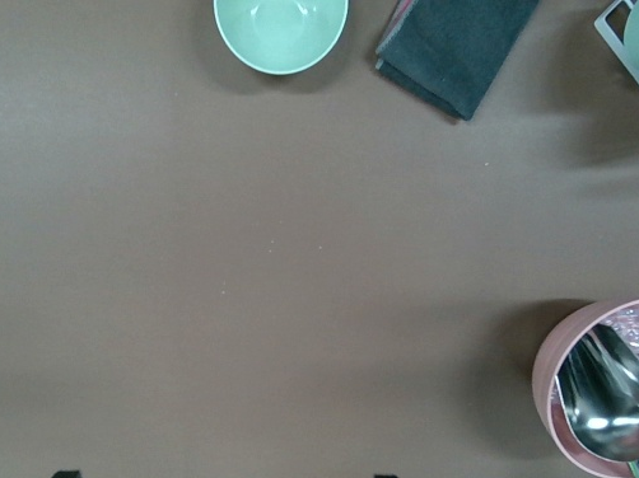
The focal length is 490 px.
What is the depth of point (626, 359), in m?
0.503
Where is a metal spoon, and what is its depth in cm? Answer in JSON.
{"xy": [615, 406], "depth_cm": 50.8}
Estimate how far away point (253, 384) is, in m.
0.579
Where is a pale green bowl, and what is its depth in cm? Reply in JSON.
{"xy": [279, 37], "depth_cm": 48.0}
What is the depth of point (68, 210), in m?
0.530
